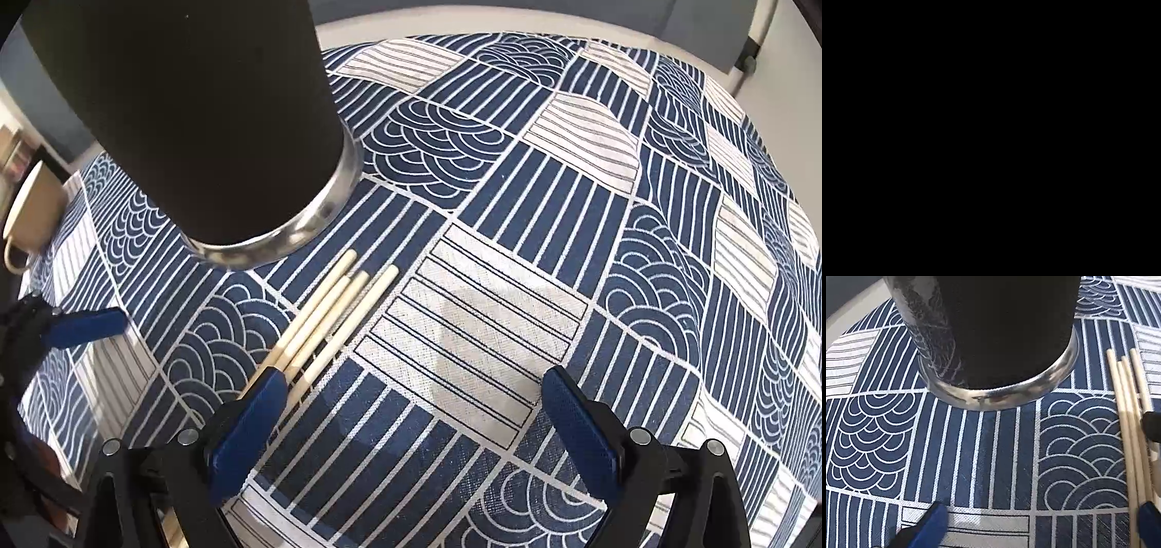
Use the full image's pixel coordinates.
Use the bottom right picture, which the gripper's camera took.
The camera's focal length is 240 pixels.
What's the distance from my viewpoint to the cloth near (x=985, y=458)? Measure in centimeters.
12.8 centimeters
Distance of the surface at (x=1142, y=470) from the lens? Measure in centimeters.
10.8 centimeters
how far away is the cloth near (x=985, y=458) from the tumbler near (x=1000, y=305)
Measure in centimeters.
7.9 centimeters
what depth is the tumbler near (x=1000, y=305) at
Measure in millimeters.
87 millimeters
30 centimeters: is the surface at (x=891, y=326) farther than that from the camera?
no
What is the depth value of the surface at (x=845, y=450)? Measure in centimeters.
14.5 centimeters
